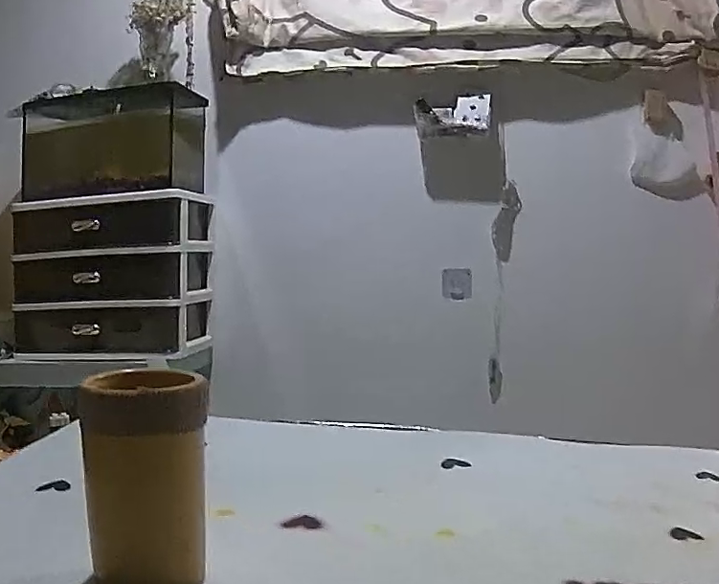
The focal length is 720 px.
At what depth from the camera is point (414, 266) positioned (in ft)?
4.317

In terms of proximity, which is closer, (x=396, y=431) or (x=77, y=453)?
(x=77, y=453)

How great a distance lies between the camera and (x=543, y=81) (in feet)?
4.148

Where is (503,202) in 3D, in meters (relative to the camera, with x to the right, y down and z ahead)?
(0.260, -0.171, 1.290)

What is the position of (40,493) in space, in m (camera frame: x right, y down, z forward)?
(-0.254, 0.151, 0.511)

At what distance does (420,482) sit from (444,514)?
0.073 meters

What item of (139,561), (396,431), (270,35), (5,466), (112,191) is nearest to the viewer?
(139,561)

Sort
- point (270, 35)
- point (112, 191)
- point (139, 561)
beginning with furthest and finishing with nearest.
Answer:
point (270, 35) > point (112, 191) > point (139, 561)

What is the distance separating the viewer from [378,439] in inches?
27.29

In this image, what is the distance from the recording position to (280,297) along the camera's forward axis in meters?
1.345

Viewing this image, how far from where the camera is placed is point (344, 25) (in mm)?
1262

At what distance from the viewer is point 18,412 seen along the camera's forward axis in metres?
1.104

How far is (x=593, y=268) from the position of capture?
50.17 inches

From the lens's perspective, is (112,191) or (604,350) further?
(604,350)

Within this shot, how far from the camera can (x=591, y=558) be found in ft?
1.402

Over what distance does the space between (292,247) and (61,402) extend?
1.659 ft

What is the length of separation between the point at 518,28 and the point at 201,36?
1.941 feet

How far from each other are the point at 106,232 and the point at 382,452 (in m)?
0.720

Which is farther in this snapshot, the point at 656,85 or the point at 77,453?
the point at 656,85

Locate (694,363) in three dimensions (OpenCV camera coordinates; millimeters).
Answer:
(636, 103, 1253)

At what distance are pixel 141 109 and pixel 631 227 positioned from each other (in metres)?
0.886

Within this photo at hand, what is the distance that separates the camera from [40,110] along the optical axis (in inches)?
47.15

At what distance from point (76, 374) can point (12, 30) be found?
2.767 feet
